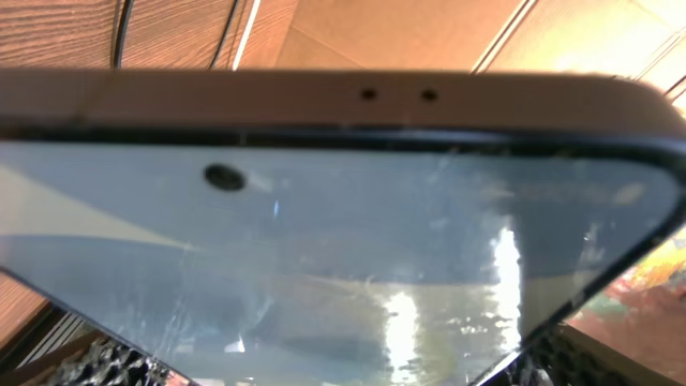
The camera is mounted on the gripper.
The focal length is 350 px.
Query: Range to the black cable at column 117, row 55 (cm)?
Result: 24.4
